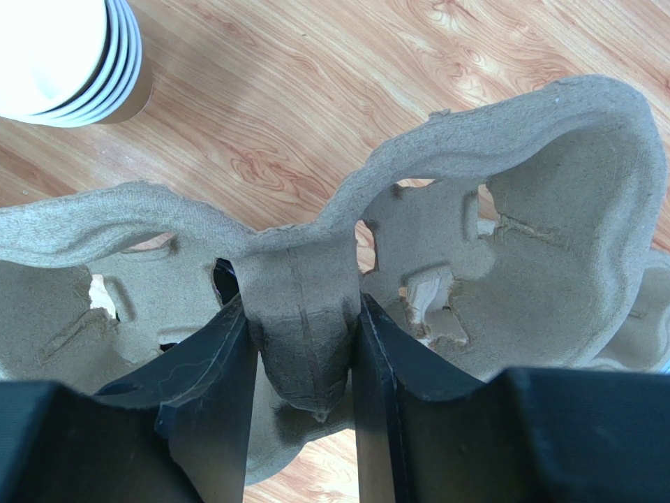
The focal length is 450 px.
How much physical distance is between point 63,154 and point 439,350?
31.6 centimetres

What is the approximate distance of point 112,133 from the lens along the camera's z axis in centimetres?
33.2

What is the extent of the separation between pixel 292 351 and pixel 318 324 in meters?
0.012

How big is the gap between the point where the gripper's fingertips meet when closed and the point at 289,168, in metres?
0.227

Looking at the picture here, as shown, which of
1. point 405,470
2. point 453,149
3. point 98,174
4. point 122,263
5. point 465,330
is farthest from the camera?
point 98,174

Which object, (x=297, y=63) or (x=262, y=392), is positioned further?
(x=297, y=63)

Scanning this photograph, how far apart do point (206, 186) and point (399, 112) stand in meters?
0.166

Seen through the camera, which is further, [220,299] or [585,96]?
[220,299]

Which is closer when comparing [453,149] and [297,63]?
[453,149]

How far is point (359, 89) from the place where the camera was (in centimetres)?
35.8

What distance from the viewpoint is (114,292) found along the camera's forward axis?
0.143m

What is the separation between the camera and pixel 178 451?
0.194ft

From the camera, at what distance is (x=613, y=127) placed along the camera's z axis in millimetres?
119

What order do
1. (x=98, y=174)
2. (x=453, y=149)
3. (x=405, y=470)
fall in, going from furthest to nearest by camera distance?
(x=98, y=174)
(x=453, y=149)
(x=405, y=470)

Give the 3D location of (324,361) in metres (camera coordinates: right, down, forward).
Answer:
(-0.003, 0.030, 0.123)

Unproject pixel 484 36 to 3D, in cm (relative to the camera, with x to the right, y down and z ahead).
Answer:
(11.9, -17.2, 36.8)

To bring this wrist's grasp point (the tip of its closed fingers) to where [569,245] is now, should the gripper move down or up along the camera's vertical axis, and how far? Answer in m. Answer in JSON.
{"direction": "up", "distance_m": 0.018}

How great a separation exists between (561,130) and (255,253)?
0.262 ft

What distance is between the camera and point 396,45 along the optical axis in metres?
0.357

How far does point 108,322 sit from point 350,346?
0.292 ft

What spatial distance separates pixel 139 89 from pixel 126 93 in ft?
0.141

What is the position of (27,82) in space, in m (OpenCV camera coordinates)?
(-0.140, -0.077, 0.192)

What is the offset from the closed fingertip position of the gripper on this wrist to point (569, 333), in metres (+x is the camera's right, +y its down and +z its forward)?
(0.088, 0.010, 0.003)

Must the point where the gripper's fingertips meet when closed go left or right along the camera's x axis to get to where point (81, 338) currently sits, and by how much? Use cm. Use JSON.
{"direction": "left", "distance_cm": 7.5}

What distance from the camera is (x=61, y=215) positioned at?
102mm

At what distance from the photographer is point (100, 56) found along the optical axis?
7.72 inches

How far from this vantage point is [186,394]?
0.067 metres
